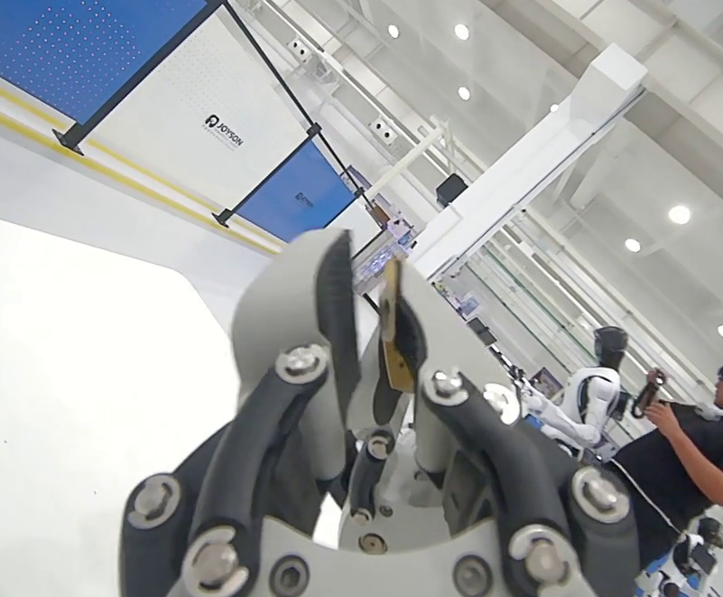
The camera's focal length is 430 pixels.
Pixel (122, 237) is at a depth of 212.0 cm.
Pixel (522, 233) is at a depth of 754.3 cm.
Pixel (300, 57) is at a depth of 748.4 cm.
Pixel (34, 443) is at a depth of 33.2 cm.
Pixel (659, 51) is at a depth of 529.9 cm.
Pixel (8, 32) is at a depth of 177.4 cm.
